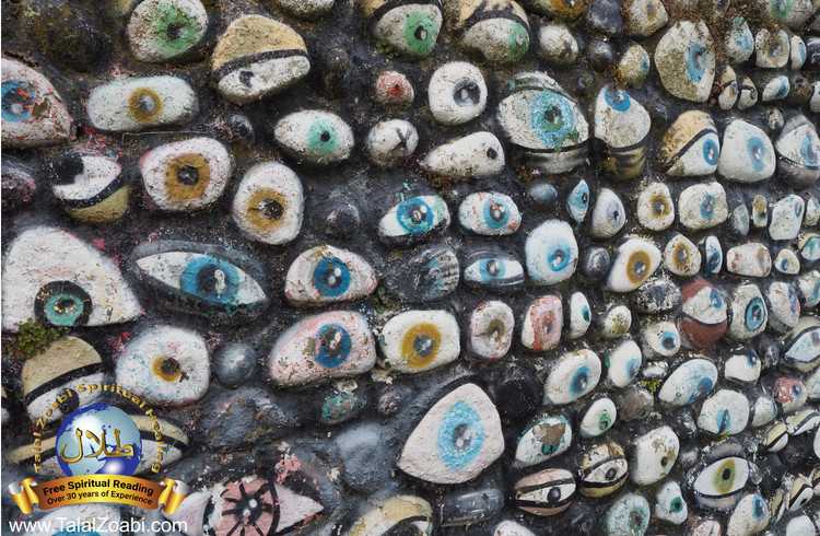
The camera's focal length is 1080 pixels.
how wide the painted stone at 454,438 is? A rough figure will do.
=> Around 14 centimeters, I'd say.
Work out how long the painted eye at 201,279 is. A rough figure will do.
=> Best guess, 16 centimeters.
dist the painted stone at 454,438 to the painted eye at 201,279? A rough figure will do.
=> About 39 centimeters.
